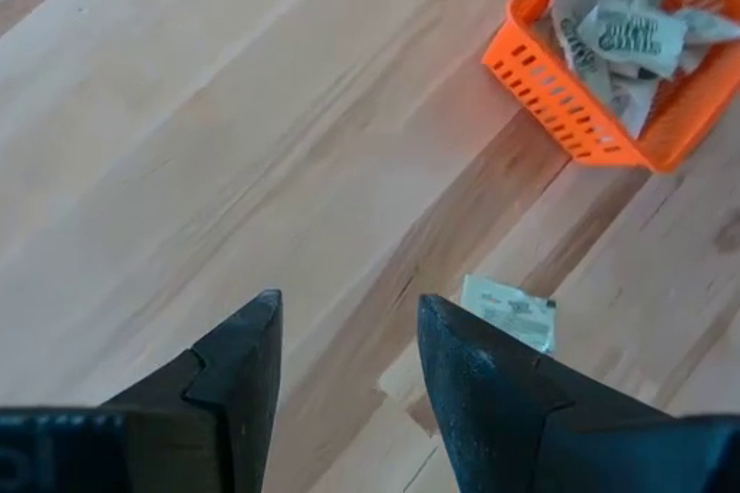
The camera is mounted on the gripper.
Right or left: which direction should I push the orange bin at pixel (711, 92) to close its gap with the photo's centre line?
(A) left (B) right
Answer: (A) left
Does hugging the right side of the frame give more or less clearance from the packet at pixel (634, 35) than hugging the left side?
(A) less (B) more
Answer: (A) less
